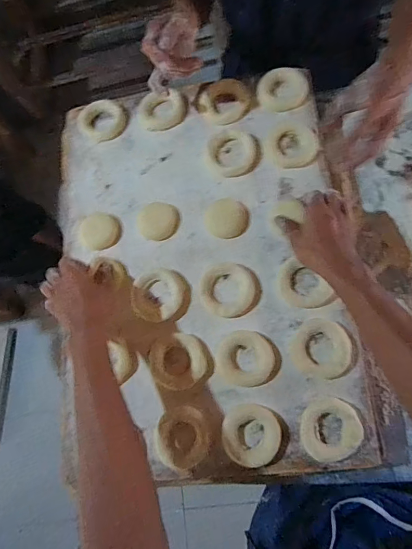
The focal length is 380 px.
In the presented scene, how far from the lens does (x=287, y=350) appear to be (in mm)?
512

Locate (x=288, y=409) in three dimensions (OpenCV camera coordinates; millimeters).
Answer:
(109, 179, 496)

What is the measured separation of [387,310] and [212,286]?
0.762ft

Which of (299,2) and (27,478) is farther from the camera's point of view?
(27,478)

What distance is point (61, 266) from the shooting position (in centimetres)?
51.9

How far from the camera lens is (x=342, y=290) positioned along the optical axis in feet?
1.445

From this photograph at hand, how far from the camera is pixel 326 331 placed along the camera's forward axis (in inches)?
19.92

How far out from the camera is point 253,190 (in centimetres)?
56.7

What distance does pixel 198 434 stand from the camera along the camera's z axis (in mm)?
495

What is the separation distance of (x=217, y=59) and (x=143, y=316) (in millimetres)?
611

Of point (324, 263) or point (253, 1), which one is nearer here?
point (324, 263)

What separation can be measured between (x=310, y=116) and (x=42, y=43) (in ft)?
4.796

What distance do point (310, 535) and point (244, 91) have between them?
0.646 meters

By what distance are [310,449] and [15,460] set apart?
150.4 cm

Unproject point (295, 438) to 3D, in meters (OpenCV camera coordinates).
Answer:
(0.116, 0.212, 0.487)

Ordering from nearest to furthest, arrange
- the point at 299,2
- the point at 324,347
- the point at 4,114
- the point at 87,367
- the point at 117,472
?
1. the point at 117,472
2. the point at 87,367
3. the point at 324,347
4. the point at 299,2
5. the point at 4,114

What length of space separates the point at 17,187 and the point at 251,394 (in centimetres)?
150.9

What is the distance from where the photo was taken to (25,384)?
1583 millimetres

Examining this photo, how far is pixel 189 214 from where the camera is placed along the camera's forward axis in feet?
1.882

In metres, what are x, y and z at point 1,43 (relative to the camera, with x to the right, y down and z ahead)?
(-0.796, -0.899, 1.461)

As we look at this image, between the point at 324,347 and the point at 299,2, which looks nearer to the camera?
the point at 324,347

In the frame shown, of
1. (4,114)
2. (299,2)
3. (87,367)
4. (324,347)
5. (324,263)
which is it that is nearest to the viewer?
(87,367)

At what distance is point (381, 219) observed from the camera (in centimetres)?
59.7
